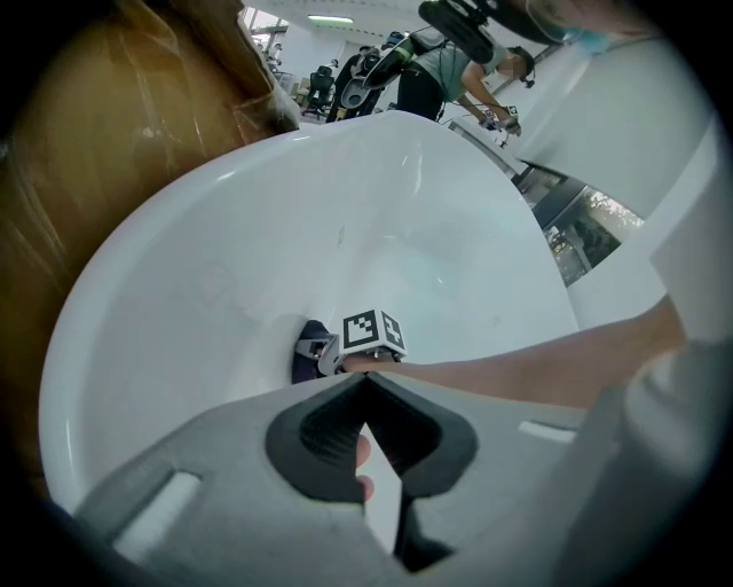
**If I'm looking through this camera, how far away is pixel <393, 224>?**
about 72.2 cm

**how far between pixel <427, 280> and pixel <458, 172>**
about 51.9 cm

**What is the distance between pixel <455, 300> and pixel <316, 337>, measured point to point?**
about 52.9 cm

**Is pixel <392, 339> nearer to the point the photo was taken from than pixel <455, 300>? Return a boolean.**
true

